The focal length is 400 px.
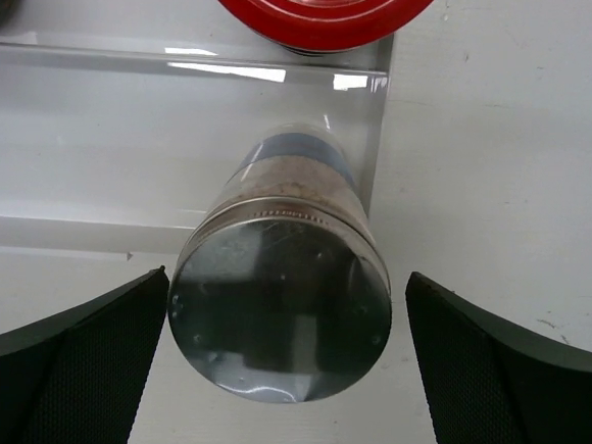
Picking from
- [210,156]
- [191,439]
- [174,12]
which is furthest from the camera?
[191,439]

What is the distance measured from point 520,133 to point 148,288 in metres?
0.22

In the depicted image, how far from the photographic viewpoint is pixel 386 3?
8.9cm

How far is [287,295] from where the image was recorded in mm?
98

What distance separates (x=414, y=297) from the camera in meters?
0.14

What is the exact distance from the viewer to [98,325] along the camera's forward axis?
3.96 inches

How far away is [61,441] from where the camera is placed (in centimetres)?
8.5

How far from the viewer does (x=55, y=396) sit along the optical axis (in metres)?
0.08

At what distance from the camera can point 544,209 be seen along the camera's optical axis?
246 millimetres

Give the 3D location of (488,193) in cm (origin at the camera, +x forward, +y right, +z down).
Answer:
(24.4, 11.9, -1.8)

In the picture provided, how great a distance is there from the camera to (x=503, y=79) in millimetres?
221

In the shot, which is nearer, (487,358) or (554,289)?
(487,358)

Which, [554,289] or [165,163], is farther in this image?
[554,289]

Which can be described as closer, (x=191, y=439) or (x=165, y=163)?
(x=165, y=163)

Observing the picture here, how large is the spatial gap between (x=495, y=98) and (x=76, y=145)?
24.4cm

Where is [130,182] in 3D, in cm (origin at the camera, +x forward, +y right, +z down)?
(24.6, -10.1, -2.4)

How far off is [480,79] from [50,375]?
23.5 centimetres

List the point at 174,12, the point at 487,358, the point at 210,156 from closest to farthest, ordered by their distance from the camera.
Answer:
the point at 487,358 < the point at 174,12 < the point at 210,156

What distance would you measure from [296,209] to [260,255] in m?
0.01

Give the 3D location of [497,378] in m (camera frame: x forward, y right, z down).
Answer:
(0.079, 0.041, 0.032)

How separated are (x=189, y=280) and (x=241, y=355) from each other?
0.03m

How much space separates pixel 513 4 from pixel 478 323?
0.19 m

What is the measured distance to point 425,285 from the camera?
0.418 feet
